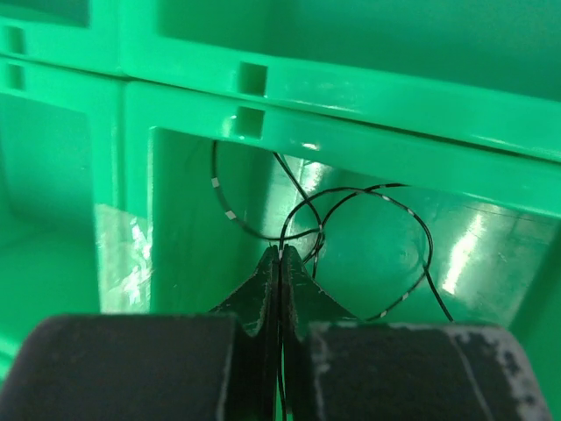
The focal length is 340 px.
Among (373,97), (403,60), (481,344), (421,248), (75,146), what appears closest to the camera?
(481,344)

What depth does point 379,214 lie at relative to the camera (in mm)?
157

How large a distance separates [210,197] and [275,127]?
60 mm

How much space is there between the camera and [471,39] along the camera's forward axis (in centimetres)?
12.8

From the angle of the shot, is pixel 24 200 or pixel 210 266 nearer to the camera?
pixel 210 266

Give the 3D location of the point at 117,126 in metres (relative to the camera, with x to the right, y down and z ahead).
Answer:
(-0.045, -0.022, 0.091)

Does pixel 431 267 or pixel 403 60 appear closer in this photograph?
pixel 403 60

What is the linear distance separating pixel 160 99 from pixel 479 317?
0.163 metres

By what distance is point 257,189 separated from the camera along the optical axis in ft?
0.556

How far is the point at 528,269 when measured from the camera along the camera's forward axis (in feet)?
0.479

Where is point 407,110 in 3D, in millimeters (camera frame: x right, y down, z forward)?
(25, -21, 71)

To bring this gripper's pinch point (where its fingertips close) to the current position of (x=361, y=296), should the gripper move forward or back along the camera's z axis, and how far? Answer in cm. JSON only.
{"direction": "forward", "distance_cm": 2.3}

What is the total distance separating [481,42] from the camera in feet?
0.417

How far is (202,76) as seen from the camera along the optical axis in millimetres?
80

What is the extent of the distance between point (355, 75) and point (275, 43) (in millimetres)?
89

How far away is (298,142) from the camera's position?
3.11 inches

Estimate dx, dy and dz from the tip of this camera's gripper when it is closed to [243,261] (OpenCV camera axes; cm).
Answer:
(-2.0, 0.7, 3.4)

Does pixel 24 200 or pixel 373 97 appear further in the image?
pixel 24 200

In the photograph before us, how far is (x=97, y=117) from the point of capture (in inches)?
3.61

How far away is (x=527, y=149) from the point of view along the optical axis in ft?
0.221

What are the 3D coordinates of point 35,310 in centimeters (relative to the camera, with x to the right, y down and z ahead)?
(-11.6, 4.6, 15.8)

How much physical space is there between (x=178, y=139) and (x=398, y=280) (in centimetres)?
12.0

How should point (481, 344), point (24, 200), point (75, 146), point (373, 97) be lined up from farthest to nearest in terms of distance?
point (24, 200)
point (75, 146)
point (373, 97)
point (481, 344)

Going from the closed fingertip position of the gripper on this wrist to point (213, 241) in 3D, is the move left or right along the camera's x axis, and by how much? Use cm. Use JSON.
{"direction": "left", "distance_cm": 2.8}

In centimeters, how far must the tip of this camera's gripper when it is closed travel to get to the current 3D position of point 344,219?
3.6

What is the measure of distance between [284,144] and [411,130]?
0.092 feet

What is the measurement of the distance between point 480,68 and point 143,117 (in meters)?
0.122
